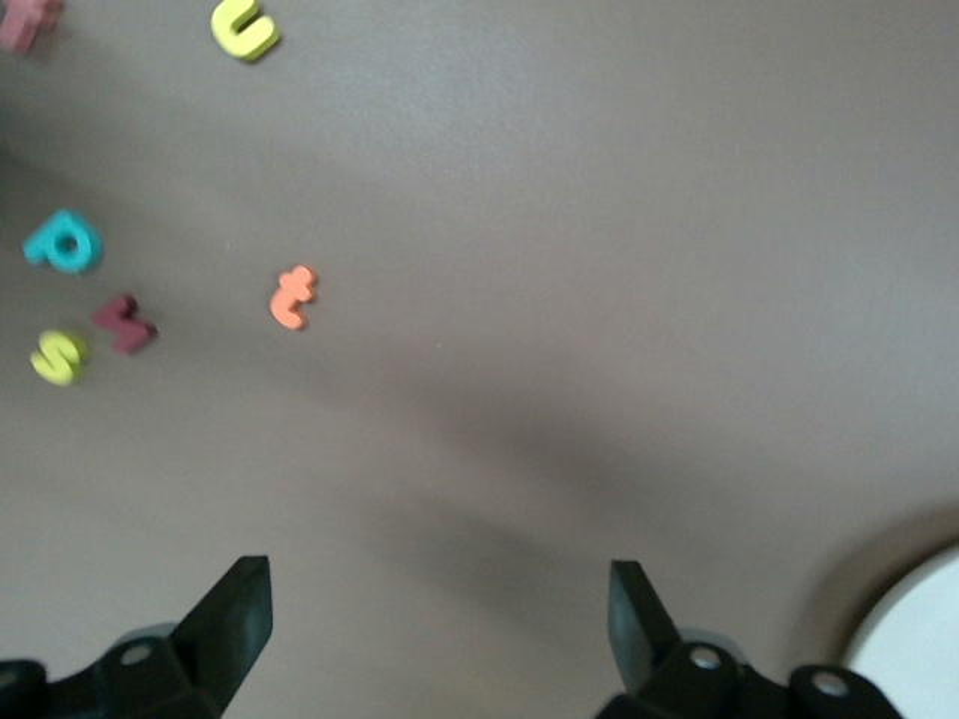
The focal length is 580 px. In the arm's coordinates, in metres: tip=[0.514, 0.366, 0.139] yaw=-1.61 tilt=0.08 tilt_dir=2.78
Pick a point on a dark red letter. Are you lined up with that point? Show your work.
Dark red letter: at (123, 322)
Where the gripper would land: (466, 423)
Gap right in the image: about -0.172 m
Gap up in the image: about 0.055 m
Image right, in the arm's axes = (cos(yaw), sin(yaw)) = (cos(-1.61), sin(-1.61)) = (-0.039, -0.999)
Image up, in the arm's axes = (-sin(yaw), cos(yaw)) = (0.999, -0.039)
Move = gap right * image right + gap up * image up = -0.172 * (-0.039, -0.999) + 0.055 * (0.999, -0.039) = (0.062, 0.170) m
New position = tip + move = (0.514, 0.366) + (0.062, 0.170) = (0.576, 0.536) m
Distance to move = sqrt(0.062^2 + 0.170^2) = 0.181 m
Lined up (within 0.02 m)? 0.181 >= 0.02, so no
